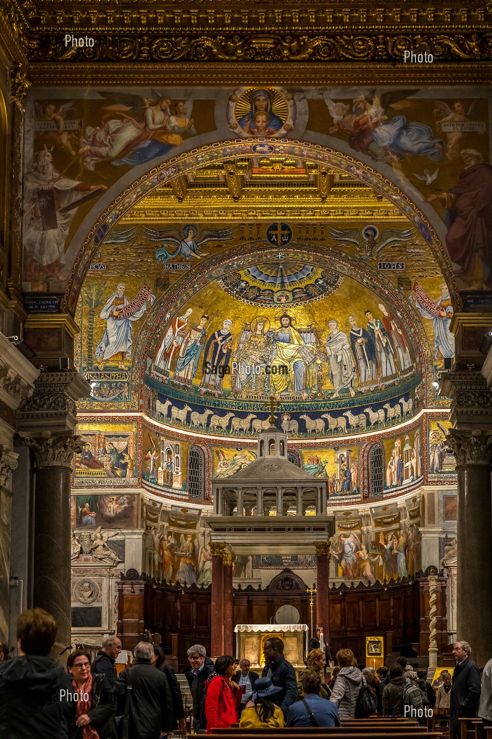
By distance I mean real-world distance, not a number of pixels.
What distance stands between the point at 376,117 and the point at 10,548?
388 inches

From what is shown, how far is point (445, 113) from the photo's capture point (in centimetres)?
2073

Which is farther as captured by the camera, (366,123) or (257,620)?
(257,620)

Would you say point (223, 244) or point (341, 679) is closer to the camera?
point (341, 679)

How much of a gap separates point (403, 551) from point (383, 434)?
3.44 metres

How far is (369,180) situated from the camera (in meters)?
21.1

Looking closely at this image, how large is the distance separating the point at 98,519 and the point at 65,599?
12.3 metres

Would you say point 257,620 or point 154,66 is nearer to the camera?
point 154,66

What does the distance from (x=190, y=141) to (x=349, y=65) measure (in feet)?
10.4

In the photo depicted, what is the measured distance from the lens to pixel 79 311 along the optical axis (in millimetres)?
31500

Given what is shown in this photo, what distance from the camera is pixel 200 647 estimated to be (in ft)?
42.9

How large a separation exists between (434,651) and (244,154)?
520 inches

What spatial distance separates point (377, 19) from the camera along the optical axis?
20.5 metres

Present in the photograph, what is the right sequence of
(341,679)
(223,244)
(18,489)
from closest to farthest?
(341,679) → (18,489) → (223,244)

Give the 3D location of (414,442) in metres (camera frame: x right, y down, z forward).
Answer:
(4.70, 2.02, 32.12)

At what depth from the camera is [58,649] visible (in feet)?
59.8

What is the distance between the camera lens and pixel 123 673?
1080 centimetres

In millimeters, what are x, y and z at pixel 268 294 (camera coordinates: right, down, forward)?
(658, -2180, 33500)

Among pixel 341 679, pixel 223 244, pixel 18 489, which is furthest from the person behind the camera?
pixel 223 244

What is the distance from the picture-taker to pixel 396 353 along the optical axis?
107ft

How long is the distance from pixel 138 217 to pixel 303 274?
5.48 metres

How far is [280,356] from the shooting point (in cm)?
3450

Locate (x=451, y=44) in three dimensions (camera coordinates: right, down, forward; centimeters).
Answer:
(369, -583, 2070)
